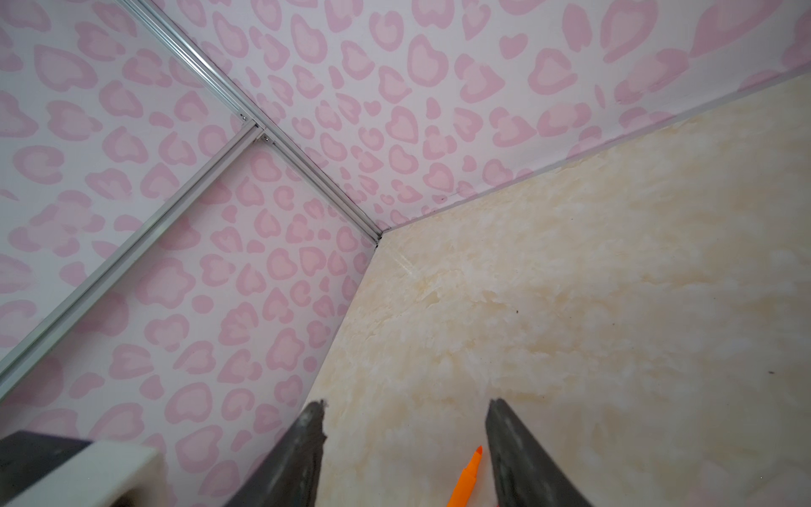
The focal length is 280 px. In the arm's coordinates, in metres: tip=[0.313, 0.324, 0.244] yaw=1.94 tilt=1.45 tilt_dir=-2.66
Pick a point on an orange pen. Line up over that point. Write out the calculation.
Orange pen: pixel (463, 490)
Where the gripper would land: below the image
Error right in the image ≈ -0.116 m
Error up in the image ≈ 0.049 m
Image right, in the arm's axes = (cos(yaw), sin(yaw)) = (cos(1.94), sin(1.94)) = (-0.361, 0.933)
Image up, in the arm's axes = (-sin(yaw), cos(yaw)) = (-0.933, -0.361)
Move = error right · image right + error up · image up = -0.116 · (-0.361, 0.933) + 0.049 · (-0.933, -0.361) = (-0.004, -0.126) m
Goal = tip + move = (0.313, 0.324) + (-0.004, -0.126) = (0.309, 0.198) m
Length of the move = √((-0.004)² + (-0.126)²) = 0.126 m
Lined up before the move (within 0.02 m)? 0.126 ≥ 0.02, so no
